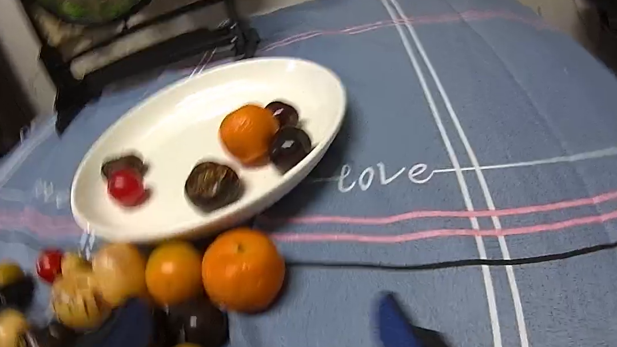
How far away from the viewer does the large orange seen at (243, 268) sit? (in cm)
about 17.3 centimeters

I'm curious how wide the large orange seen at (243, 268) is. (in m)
about 0.045 meters

